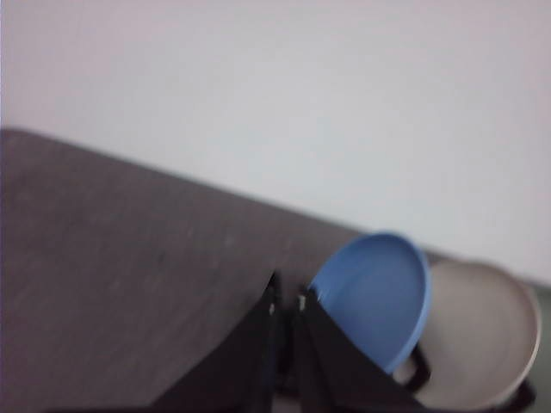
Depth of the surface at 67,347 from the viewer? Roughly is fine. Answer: 40 centimeters
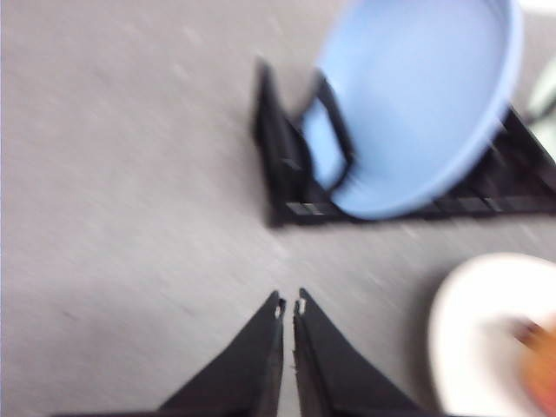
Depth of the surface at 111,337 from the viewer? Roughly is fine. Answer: 25 centimeters
